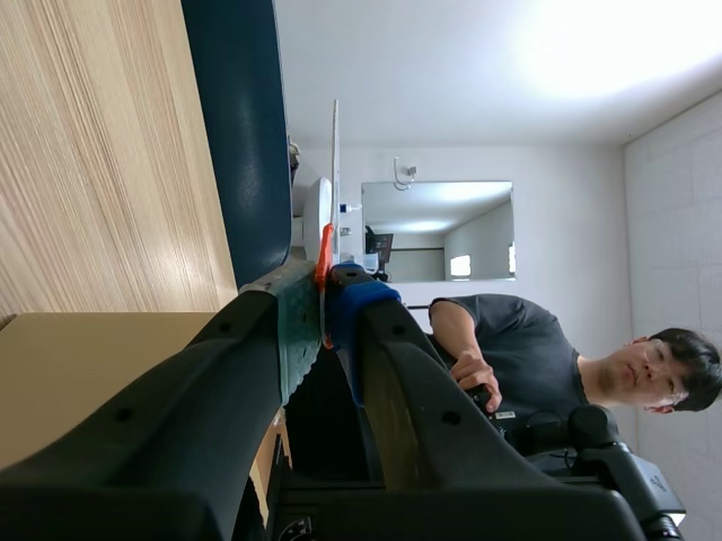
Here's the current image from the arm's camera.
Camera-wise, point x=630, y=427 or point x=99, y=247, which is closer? Point x=99, y=247.
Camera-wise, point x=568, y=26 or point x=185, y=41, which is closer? Point x=185, y=41.
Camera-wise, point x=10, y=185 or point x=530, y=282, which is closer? Point x=10, y=185.
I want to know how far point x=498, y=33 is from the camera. ~1.60 m.
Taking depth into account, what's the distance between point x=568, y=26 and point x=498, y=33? ~0.24 m.
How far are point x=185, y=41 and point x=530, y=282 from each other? ~2.56 m.
